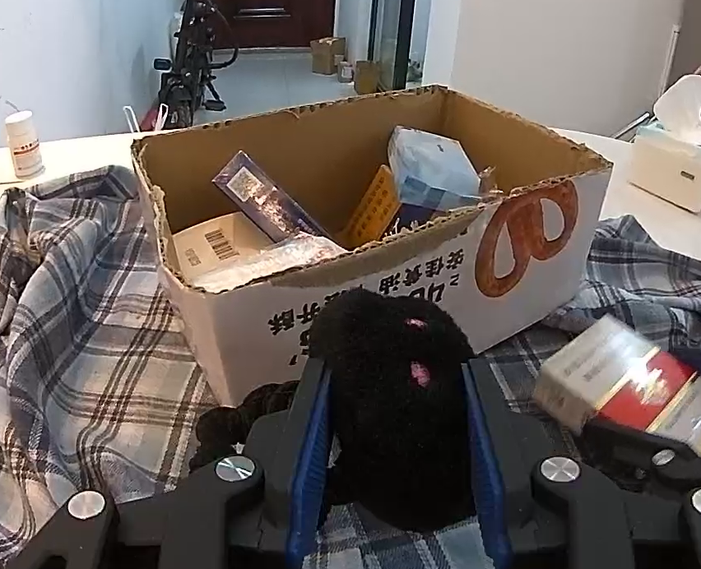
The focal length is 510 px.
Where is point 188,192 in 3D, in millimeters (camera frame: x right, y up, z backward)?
(-88, 48, -259)

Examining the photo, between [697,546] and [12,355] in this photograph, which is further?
[12,355]

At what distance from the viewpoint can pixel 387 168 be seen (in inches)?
11.58

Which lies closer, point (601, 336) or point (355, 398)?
point (355, 398)

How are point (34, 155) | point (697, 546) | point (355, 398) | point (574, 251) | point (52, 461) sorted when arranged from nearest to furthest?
1. point (697, 546)
2. point (355, 398)
3. point (52, 461)
4. point (574, 251)
5. point (34, 155)

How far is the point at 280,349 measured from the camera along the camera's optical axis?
0.178 meters

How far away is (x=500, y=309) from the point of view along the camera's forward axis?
0.788ft

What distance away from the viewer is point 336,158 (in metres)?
0.295

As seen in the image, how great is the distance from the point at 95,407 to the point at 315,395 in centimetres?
17.5

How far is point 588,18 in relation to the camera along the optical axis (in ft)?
4.729

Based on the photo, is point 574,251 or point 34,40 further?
point 34,40

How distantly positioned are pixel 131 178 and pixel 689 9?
202.6 centimetres

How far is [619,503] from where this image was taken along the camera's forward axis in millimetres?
64

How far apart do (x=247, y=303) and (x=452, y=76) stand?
5.189ft

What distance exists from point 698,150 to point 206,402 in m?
0.468

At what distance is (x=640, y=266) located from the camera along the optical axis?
0.317m

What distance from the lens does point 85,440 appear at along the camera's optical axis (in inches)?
7.69

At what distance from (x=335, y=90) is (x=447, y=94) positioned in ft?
9.515

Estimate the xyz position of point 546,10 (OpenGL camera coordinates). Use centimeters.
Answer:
(64.3, 91.0, -141.3)

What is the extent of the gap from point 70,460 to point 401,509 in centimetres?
16.2

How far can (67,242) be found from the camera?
259mm

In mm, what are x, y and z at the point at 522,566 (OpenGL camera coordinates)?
(24, -43, -64)

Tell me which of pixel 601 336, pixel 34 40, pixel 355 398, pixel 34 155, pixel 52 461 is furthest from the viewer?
pixel 34 40
